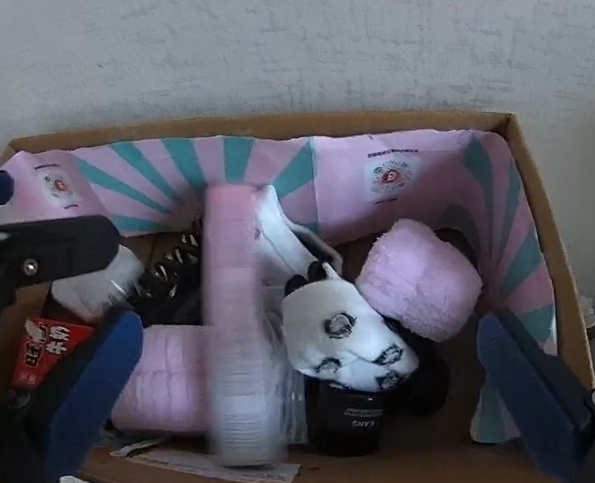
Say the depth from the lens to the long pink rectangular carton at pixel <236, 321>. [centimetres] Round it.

roughly 17 cm

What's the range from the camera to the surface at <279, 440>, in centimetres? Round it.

roughly 15 cm

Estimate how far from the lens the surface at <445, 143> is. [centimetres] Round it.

roughly 17 cm

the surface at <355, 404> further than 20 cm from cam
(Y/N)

N

